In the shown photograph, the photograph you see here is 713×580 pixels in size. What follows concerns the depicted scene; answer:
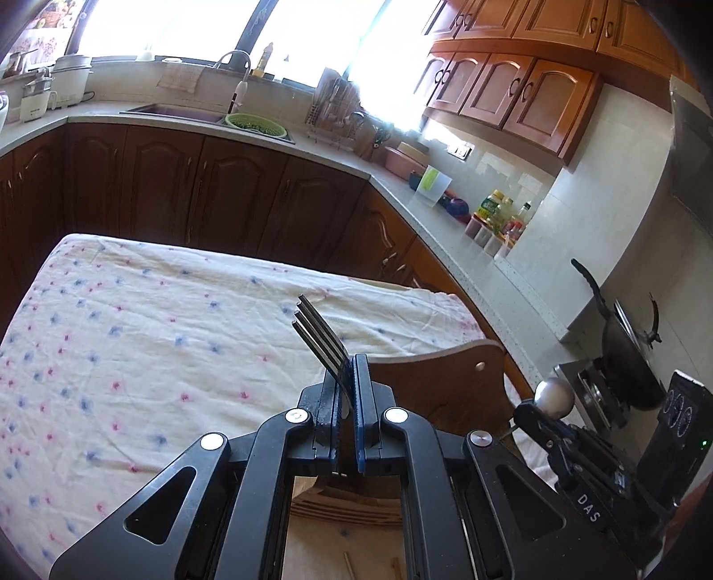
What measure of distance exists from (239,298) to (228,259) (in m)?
0.075

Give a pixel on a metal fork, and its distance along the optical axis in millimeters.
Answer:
[319,337], 104 millimeters

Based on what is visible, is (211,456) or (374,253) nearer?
(211,456)

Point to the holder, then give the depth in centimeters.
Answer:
(441,375), 13.7 centimeters

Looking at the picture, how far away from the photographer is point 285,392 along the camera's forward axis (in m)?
0.259

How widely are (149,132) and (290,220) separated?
2.400ft

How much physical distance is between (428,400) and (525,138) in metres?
1.015

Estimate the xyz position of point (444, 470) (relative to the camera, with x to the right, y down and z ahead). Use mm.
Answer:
(26, 45, 56)

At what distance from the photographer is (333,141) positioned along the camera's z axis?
130.1 centimetres

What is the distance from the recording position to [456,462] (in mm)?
64

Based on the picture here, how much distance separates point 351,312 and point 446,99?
1.311 m

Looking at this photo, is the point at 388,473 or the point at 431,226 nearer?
the point at 388,473

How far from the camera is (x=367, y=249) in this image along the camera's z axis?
104.3 centimetres

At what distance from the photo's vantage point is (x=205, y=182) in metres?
0.933

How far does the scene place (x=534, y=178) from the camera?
915mm

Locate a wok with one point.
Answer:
[624, 344]

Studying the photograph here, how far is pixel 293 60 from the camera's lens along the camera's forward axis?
3.804ft

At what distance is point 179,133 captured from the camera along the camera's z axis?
2.506 feet

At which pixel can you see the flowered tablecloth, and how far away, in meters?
[134, 335], 0.221 meters

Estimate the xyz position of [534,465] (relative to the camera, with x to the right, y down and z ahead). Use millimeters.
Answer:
(301, 270, 290)

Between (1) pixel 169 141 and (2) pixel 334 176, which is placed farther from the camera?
(2) pixel 334 176
